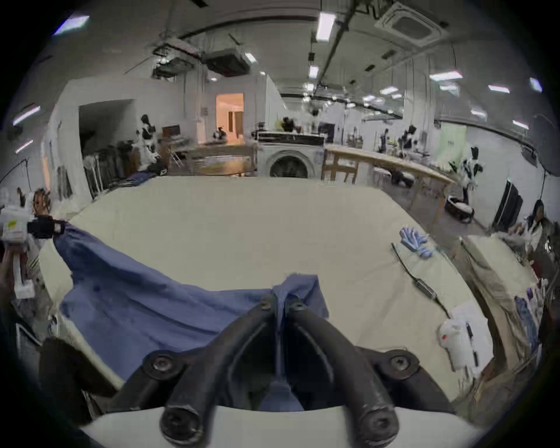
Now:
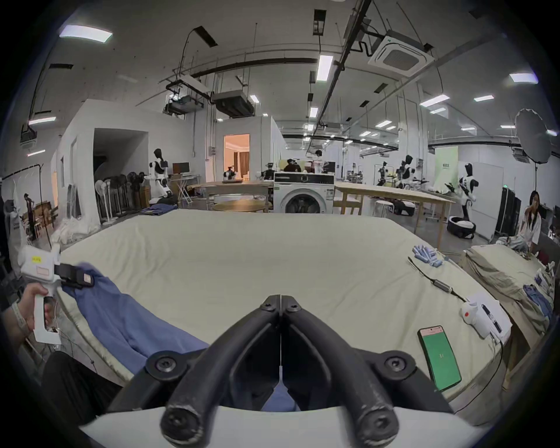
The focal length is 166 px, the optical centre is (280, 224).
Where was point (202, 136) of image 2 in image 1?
[193, 97]
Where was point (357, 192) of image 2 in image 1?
[353, 158]
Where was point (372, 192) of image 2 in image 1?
[370, 159]
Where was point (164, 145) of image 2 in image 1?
[153, 110]
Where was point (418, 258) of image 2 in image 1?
[404, 244]
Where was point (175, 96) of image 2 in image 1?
[163, 60]
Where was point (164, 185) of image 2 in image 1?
[152, 150]
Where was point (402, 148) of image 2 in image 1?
[406, 118]
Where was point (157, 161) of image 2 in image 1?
[145, 127]
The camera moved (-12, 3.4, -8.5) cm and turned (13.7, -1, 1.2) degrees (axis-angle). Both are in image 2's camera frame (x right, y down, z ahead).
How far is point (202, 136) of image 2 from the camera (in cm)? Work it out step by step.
Same point in image 1: (193, 97)
Lens distortion: too large to triangulate
Depth ~ 526.0 cm
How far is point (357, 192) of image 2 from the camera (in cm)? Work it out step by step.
Same point in image 1: (353, 158)
Lens distortion: too large to triangulate
Depth ~ 149.4 cm
